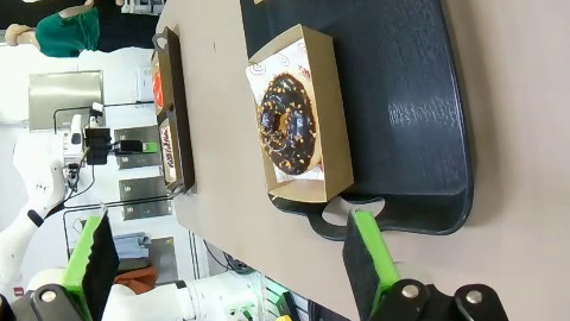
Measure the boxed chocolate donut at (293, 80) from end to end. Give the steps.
Real size ≈ 14.6 cm
Opposite edges: (284, 32), (314, 202)
Apparent size = √((314 - 284)² + (202 - 32)²) = 173 px
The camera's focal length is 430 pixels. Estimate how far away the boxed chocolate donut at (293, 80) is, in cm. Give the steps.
Distance from the camera = focal length × real size / apparent size = 430 × 14.6 / 173 = 36.3 cm
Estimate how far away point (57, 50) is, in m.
2.858
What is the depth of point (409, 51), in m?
0.267
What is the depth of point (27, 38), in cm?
285.7
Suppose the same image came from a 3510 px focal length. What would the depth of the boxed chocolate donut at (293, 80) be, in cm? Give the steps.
Distance from the camera = focal length × real size / apparent size = 3510 × 14.6 / 173 = 296.2 cm
